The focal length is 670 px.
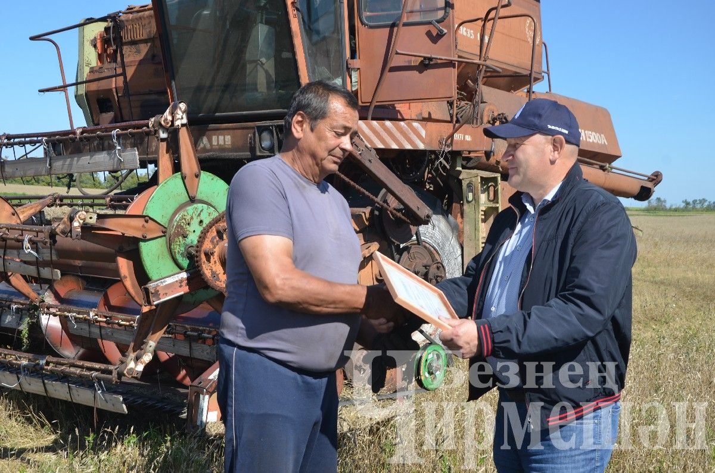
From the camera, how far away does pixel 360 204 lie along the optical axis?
5.85m

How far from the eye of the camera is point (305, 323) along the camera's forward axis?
7.31 feet

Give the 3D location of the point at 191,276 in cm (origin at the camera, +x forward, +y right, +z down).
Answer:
(388, -96, 23)

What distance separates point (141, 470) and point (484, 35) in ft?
16.5

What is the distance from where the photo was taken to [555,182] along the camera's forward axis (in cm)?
227

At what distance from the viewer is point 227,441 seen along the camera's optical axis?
234 centimetres

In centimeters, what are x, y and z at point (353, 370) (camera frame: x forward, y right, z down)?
(479, -3, 95)

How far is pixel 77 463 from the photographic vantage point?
12.1ft

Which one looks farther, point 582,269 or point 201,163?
point 201,163

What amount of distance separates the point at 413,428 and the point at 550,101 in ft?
7.62

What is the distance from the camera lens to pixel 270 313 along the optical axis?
7.21 ft

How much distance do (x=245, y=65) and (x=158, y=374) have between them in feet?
8.17

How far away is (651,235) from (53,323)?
25.2m

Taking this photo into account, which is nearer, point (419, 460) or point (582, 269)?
point (582, 269)

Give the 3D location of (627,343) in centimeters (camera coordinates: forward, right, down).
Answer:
(221, 89, 35)

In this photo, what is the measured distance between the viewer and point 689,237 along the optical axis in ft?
83.3

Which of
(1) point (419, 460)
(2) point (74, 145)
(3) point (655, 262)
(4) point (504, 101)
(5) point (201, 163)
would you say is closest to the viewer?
(1) point (419, 460)

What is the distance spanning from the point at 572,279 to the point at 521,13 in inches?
261

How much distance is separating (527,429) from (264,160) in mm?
1267

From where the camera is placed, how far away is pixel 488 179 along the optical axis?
657 cm

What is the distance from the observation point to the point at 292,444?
7.51 ft

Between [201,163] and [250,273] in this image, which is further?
[201,163]

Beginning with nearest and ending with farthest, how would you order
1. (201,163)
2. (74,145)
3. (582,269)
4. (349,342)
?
(582,269) < (349,342) < (74,145) < (201,163)
